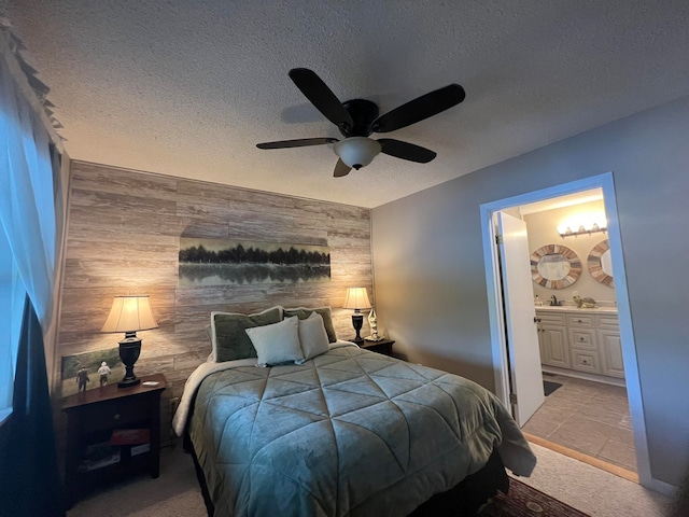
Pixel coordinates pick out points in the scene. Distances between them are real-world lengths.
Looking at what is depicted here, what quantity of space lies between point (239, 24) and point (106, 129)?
4.59 feet

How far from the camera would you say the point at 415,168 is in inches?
108

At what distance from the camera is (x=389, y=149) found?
5.86 ft

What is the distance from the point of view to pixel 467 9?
1.16 metres

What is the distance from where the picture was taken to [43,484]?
1526 millimetres

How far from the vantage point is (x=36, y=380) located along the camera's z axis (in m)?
1.55

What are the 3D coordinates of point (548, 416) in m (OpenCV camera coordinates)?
(2.04, 1.58, 2.82)

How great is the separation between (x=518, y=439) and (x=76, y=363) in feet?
10.5

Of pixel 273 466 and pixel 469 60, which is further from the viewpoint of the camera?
pixel 469 60

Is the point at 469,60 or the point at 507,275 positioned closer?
the point at 469,60

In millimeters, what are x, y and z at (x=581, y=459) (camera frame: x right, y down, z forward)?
(1818, 1537, 2160)

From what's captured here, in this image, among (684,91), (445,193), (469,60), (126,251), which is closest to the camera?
(469,60)

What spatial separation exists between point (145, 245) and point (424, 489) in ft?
9.15

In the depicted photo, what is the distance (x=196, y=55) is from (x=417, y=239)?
8.92 ft

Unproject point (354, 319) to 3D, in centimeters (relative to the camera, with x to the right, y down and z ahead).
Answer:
(13, 75, 348)

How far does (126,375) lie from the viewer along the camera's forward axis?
7.25 feet

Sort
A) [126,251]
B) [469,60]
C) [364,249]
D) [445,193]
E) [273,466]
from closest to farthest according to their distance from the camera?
[273,466] < [469,60] < [126,251] < [445,193] < [364,249]

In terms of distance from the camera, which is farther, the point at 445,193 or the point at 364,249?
the point at 364,249

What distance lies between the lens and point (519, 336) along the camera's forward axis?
279 cm

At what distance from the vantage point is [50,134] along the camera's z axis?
6.20ft

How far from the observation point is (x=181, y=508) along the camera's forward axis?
5.76 feet

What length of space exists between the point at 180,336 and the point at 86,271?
907 mm

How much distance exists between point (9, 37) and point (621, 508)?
3943mm
